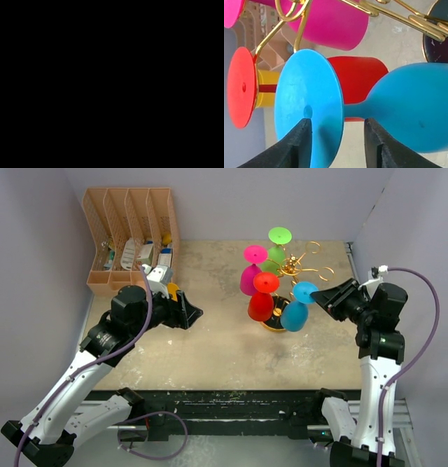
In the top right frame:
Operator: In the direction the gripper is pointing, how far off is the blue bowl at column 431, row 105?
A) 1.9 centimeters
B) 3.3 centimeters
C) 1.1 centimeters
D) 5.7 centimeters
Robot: B
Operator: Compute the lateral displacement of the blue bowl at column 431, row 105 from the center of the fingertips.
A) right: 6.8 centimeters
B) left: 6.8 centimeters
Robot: A
